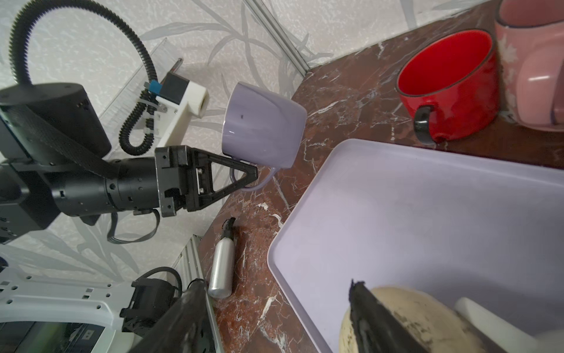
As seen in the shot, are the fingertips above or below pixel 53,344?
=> above
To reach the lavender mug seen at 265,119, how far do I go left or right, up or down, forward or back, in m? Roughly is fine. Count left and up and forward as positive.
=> (+0.01, +0.04, +0.16)
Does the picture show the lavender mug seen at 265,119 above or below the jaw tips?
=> above
